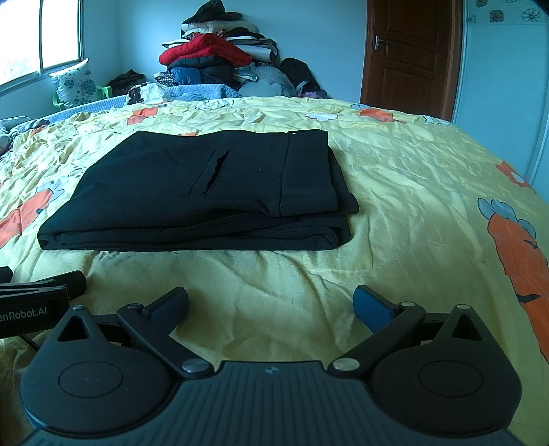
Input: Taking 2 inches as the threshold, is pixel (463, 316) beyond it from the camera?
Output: Yes
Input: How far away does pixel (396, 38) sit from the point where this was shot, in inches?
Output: 68 inches
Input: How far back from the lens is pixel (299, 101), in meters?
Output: 0.60 meters
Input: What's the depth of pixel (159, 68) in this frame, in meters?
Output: 2.32 meters
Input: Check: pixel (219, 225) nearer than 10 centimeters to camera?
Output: No
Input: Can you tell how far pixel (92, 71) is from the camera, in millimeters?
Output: 1914 millimeters
